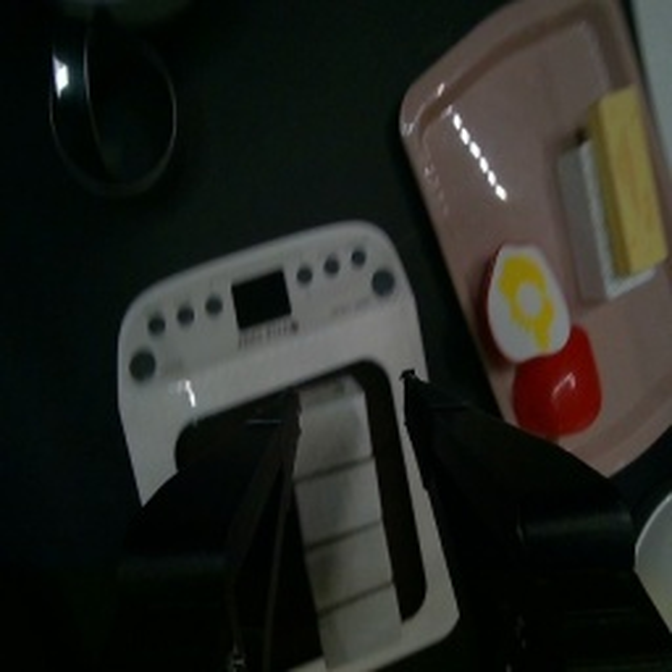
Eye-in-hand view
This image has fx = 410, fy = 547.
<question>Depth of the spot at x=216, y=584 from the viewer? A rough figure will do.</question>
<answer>approx. 7cm</answer>
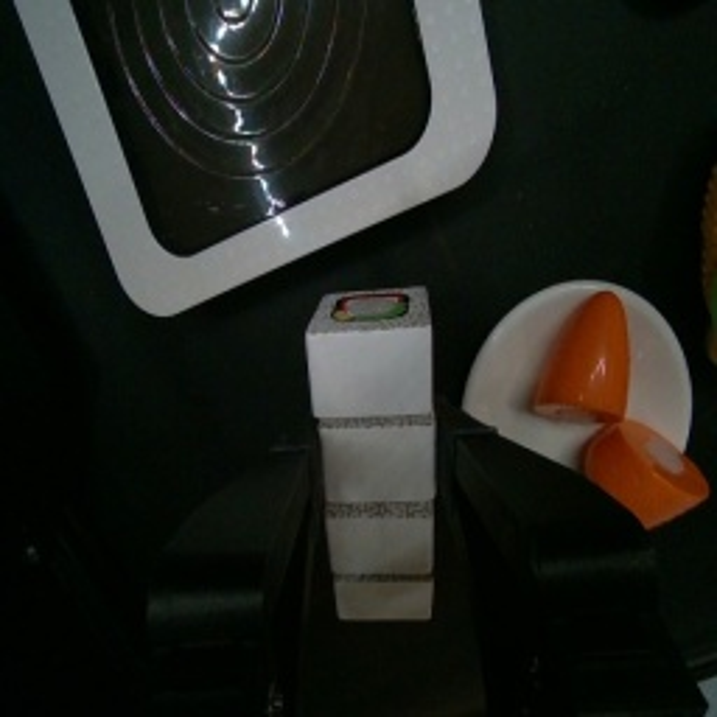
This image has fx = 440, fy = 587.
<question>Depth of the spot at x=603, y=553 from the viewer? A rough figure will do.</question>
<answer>approx. 7cm</answer>
